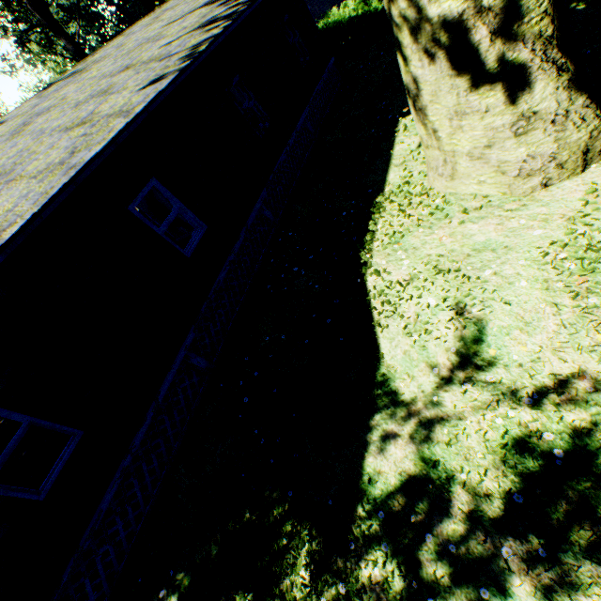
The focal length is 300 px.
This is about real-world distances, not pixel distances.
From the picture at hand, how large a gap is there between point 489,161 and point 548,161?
736 mm

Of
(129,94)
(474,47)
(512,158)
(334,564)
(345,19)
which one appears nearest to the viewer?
(334,564)

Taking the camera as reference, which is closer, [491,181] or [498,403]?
[498,403]

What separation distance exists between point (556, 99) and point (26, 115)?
11.4 metres

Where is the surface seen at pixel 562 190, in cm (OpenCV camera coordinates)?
(365, -153, 418)

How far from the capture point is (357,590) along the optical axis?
3.35m

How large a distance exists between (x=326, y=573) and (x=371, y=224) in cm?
548

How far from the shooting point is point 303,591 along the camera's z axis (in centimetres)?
365

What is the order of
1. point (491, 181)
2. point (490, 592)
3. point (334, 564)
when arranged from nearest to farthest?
point (490, 592) → point (334, 564) → point (491, 181)

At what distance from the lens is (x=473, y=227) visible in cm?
470

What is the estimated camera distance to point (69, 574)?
478 cm

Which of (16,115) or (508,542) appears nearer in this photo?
(508,542)

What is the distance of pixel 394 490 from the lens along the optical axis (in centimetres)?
374

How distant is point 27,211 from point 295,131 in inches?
360

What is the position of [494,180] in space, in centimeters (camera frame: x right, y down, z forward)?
(303, -187, 470)

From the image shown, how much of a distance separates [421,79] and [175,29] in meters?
8.52

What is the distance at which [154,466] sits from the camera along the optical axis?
6141mm

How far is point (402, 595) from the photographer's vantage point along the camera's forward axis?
3164 mm

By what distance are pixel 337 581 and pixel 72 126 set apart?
8.73 meters

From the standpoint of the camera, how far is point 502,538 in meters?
2.98

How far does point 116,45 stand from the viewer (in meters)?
10.5

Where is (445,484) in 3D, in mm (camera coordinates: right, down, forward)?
(1682, 2129, 3484)

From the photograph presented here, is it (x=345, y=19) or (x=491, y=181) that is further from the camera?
(x=345, y=19)
